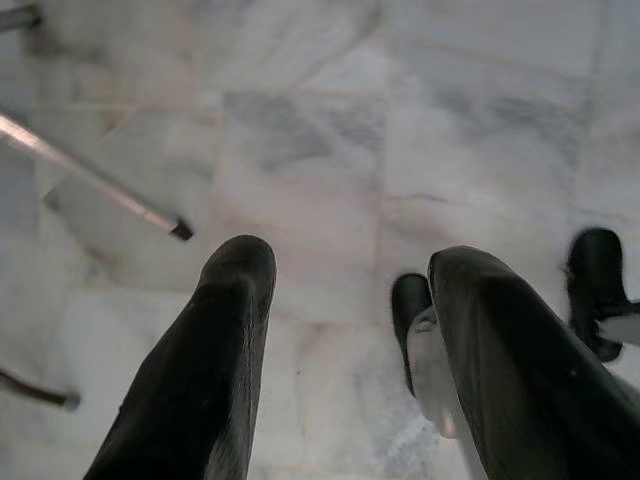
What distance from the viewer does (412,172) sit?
62.3 cm

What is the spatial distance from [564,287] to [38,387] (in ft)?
2.85

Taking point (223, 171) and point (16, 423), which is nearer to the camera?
point (223, 171)

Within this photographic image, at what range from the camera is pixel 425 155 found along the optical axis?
0.62 m

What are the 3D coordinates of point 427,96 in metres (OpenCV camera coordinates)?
(0.156, -0.224, 0.615)

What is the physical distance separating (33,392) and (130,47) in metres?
0.62

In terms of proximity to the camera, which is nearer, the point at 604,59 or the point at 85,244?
the point at 604,59

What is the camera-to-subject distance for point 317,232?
2.113 feet

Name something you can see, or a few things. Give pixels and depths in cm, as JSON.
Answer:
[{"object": "marble floor", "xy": [470, 131], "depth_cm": 61.0}, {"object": "rack leg", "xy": [91, 175], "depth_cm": 54.6}]

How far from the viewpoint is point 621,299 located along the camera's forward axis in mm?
570

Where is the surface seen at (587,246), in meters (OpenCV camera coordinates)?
(0.386, 0.004, 0.594)

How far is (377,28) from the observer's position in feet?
2.04

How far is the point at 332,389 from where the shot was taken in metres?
0.65

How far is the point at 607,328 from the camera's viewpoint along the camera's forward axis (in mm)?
556

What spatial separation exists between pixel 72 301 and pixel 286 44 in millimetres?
574

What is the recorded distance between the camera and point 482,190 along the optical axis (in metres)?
0.61

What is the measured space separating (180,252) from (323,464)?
417mm

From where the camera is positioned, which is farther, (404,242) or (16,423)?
(16,423)
